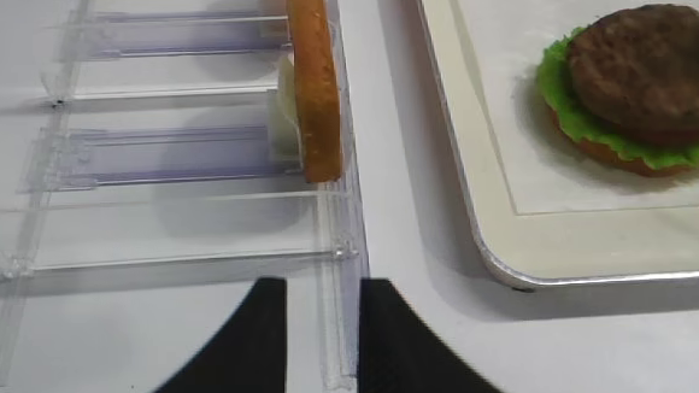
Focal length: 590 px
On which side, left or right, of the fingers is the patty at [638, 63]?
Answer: Right
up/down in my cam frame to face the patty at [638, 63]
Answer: Up
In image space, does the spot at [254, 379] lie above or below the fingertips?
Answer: Below
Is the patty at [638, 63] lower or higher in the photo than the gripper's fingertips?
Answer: Higher
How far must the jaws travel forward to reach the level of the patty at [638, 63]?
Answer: 8.5 in
